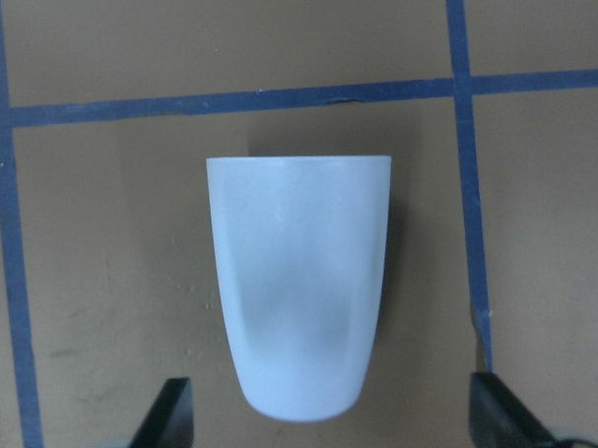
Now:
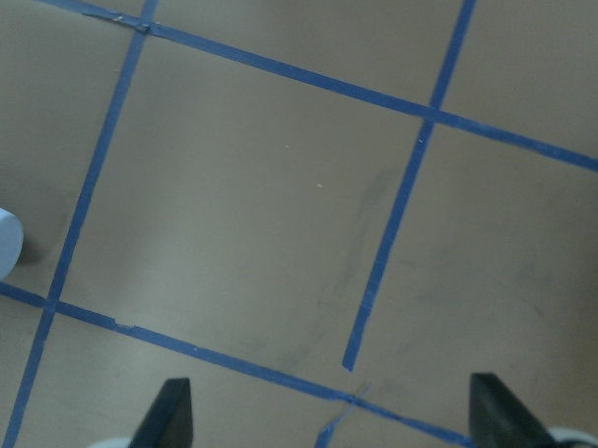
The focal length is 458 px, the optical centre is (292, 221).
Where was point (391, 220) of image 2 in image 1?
[11, 296]
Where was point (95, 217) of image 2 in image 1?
out of view
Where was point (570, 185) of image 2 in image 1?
[246, 140]
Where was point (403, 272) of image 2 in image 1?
[62, 362]
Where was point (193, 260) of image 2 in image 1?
out of view
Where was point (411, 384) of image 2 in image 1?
out of view
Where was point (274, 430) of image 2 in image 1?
out of view
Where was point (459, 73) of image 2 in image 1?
[16, 42]
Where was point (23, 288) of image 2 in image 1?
out of view
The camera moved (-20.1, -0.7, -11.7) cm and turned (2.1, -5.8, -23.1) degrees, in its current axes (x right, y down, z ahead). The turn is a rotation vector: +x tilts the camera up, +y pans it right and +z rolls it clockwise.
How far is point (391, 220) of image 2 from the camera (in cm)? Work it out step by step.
In image 1: (11, 296)
Lens distortion: small
Corrected for the turn = (11, 296) rotated by (-2.1, 5.8, 23.1) degrees = (60, 207)
Disparity in x = 60 - 391 = -331 px
Pixels from centre = 60 - 292 = -232 px
Depth = (focal length * move right - pixels from centre * move ahead) / disparity = (458 * (-20.1) - (-232) * (-11.7)) / (-331) = (-9205.8 - 2714.4) / (-331) = -11920.2 / (-331) = 36.0 cm
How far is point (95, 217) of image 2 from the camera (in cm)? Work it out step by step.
In image 1: out of view, so can't triangulate
Estimated depth: about 36.7 cm
